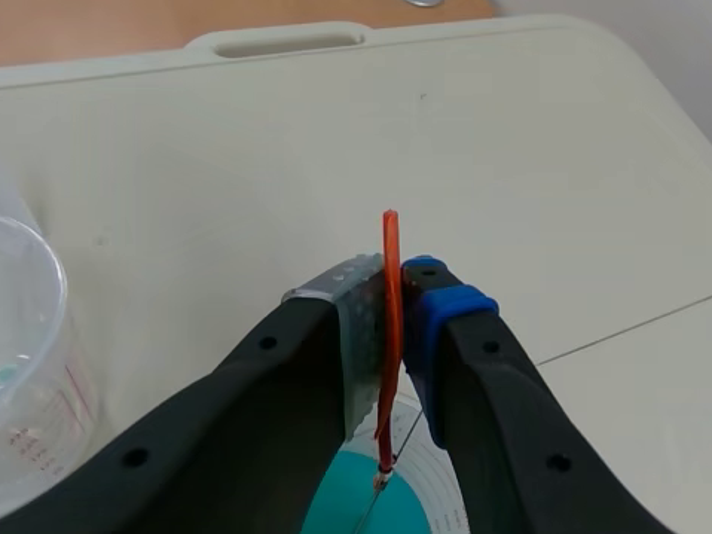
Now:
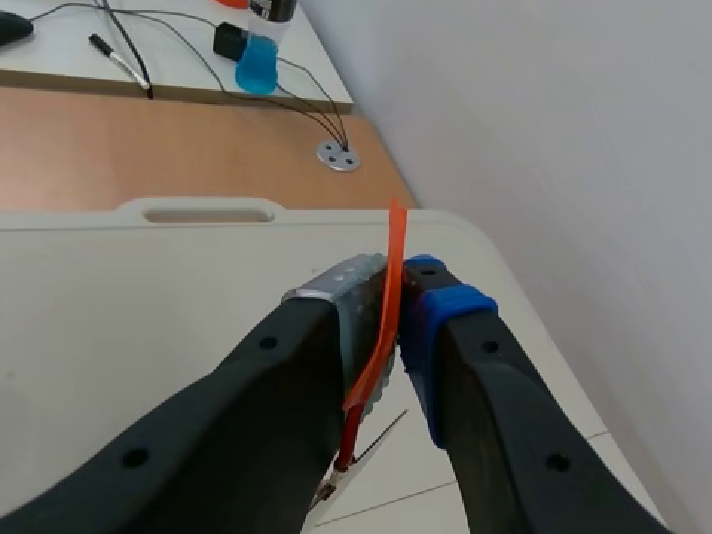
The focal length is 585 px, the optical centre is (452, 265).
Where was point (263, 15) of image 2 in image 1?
out of view
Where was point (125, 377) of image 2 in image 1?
[223, 234]
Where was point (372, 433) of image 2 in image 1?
[517, 278]
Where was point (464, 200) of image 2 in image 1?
[574, 16]
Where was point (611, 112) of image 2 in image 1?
out of view
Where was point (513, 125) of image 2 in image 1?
out of view
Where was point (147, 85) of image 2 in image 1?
out of view
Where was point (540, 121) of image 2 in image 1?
out of view
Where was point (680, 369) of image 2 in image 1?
out of view
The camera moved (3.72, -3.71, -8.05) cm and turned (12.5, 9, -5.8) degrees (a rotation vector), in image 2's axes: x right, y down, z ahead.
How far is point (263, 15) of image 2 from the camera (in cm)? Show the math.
Match in image 1: out of view, so can't triangulate
Estimated depth ≈ 88.0 cm
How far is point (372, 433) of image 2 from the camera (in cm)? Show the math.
Match in image 1: (517, 278)
Lens distortion: small
Corrected for the turn = (517, 278) rotated by (-12.5, -9, 5.8) degrees = (417, 410)
Shift in x = 417 - 372 = 45 px
Pixels from centre = 417 - 452 = -35 px
Depth = (focal length * move right - pixels from centre * move ahead) / shift = (585 * 3.72 - (-35) * (-8.05)) / 45 = (2176.2 - 281.75) / 45 = 1894.45 / 45 = 42.1 cm
